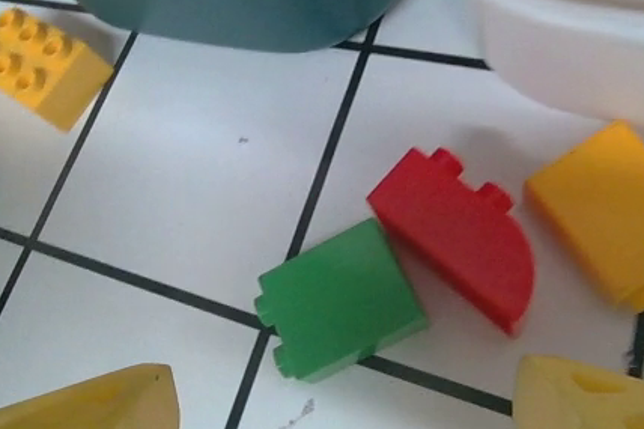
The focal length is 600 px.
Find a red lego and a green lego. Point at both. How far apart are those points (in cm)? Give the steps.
Red lego: pixel (458, 226), depth ≈ 14.4 cm
Green lego: pixel (340, 301), depth ≈ 16.2 cm
Offset in the image plane ≈ 3.6 cm
Depth offset = 16.2 - 14.4 = 1.8 cm
Straight-line distance = √(offset in the image plane² + depth offset²) = √(3.6² + 1.8²) = 4.0 cm
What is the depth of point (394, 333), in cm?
15.6
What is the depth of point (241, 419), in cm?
17.2
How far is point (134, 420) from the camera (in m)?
0.076
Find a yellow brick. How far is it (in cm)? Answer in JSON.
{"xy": [616, 203], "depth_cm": 15.2}
